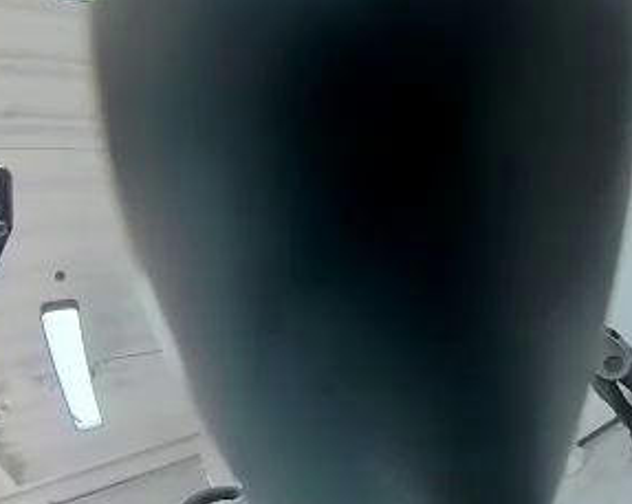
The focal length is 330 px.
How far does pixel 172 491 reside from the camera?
2.768 metres

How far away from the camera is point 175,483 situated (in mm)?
2845

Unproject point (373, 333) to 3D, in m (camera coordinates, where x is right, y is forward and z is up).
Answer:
(0.008, 0.050, -0.012)

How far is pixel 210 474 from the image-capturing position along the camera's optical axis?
116.57 inches

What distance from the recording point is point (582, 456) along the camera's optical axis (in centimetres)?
226.3

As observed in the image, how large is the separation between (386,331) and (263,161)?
0.036m

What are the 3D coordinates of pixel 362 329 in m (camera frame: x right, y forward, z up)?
(0.007, 0.051, -0.012)

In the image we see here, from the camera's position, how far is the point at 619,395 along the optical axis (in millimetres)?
1829

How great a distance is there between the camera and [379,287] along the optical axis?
0.051 m

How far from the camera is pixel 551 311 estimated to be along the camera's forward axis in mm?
43

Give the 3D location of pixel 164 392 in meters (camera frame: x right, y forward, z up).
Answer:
(-1.362, 2.765, -1.118)

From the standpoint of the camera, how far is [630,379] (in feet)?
5.847

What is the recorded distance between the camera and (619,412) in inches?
69.89
